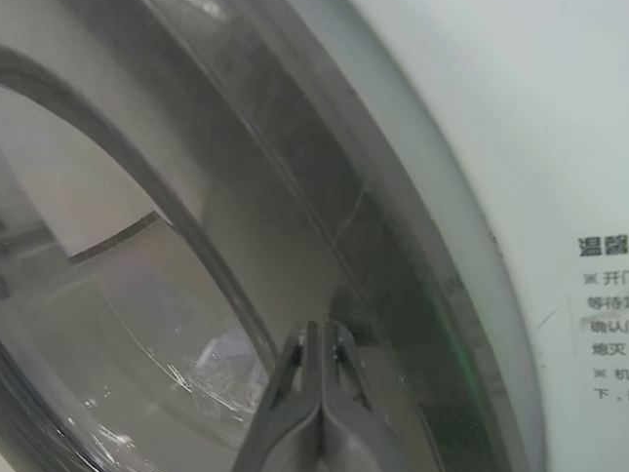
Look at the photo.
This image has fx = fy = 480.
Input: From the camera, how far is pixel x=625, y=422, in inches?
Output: Approx. 4 inches
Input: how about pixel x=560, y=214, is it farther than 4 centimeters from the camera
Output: Yes
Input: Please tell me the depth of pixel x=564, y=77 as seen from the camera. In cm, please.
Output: Approx. 8 centimeters
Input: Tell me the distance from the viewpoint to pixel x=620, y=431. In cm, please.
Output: Approx. 9 centimeters
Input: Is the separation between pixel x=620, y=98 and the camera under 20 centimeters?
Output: Yes
